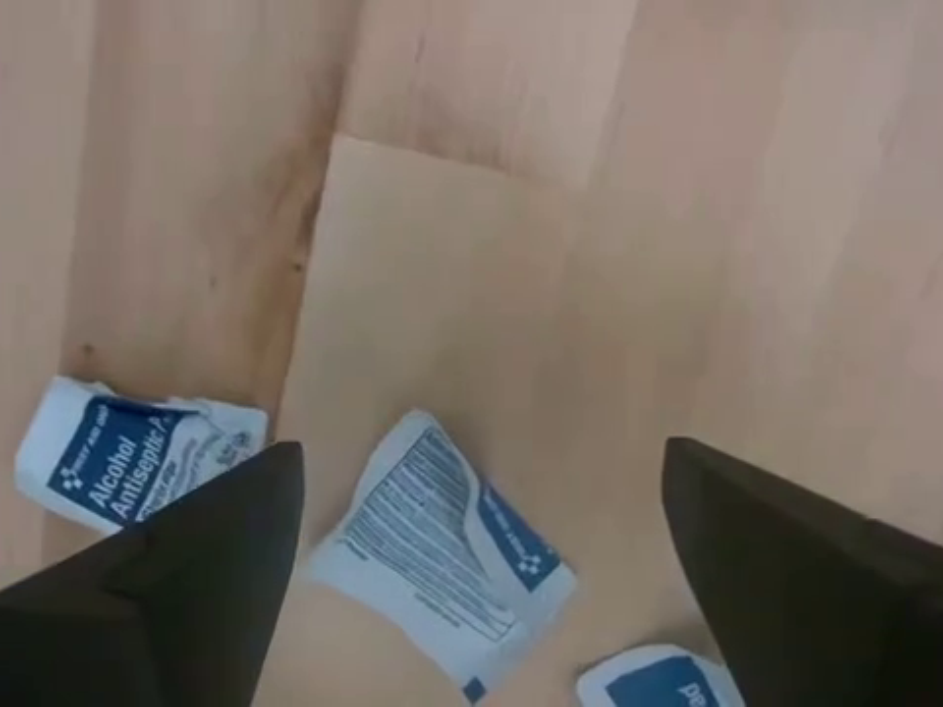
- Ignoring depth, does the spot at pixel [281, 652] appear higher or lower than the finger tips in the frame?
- lower
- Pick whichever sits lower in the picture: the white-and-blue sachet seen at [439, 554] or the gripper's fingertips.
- the white-and-blue sachet seen at [439, 554]
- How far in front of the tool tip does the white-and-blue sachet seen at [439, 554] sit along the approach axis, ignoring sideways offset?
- around 1.2 cm
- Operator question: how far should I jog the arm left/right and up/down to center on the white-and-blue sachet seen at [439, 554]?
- 0.9 cm to the left / 2.7 cm down
